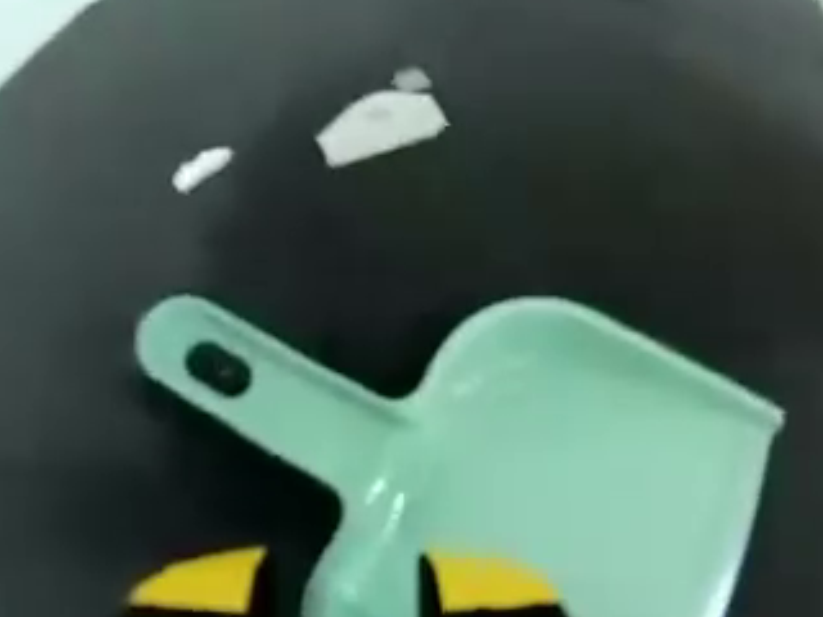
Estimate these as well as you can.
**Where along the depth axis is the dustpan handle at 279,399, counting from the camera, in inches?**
5.7 inches

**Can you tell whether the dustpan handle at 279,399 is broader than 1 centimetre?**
yep

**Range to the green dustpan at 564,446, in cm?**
15.3 centimetres

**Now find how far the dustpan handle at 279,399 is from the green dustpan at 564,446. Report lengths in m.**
0.088 metres

